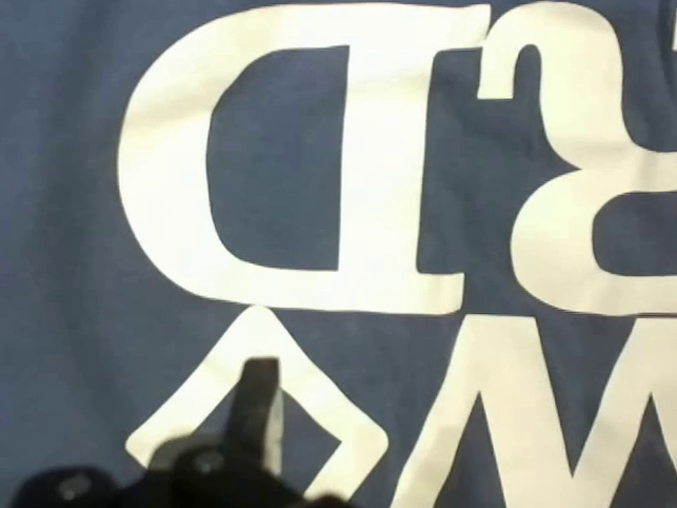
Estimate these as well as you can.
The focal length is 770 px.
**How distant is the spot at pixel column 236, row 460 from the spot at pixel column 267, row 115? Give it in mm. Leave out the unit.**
175

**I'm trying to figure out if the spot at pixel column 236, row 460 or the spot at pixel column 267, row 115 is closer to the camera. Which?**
spot at pixel column 236, row 460

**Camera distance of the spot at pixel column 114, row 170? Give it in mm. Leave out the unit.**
276

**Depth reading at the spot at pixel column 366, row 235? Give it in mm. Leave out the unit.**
275

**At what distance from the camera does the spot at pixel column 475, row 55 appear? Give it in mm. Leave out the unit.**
265

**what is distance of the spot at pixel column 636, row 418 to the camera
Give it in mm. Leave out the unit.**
280

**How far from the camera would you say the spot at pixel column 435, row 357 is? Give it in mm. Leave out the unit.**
280

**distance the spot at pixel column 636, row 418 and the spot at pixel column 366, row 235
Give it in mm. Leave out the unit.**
119

